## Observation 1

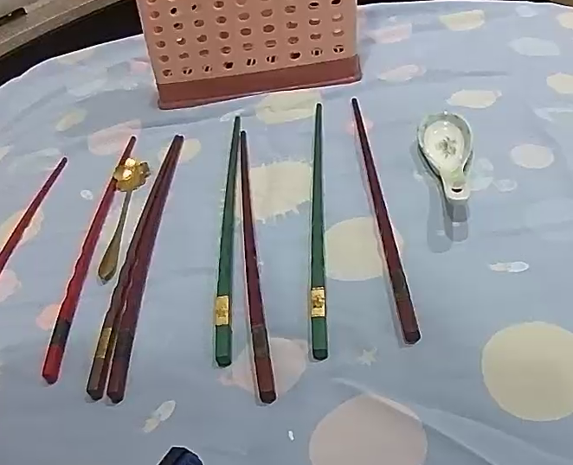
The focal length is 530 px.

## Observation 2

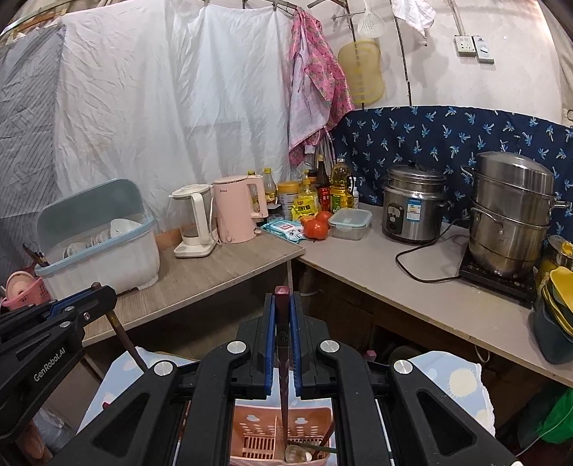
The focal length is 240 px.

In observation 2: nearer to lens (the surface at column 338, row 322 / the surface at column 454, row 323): the surface at column 454, row 323
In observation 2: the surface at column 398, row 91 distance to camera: 0.94 meters
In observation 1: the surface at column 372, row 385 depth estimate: 0.23 meters
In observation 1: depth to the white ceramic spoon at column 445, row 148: 0.35 meters
